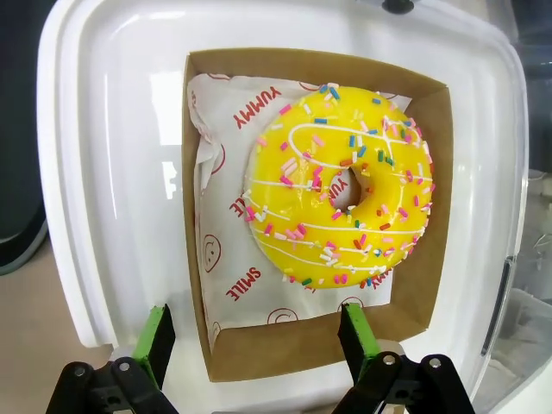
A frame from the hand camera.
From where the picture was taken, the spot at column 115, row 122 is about 0.126 m away.
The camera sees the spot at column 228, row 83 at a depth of 0.132 m.
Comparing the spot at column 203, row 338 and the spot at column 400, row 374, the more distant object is the spot at column 203, row 338.
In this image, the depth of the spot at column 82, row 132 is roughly 0.112 m.
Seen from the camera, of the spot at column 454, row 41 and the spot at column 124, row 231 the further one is the spot at column 454, row 41.
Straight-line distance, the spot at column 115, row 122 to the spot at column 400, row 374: 0.154 m.
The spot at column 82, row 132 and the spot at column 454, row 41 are 0.228 m apart.
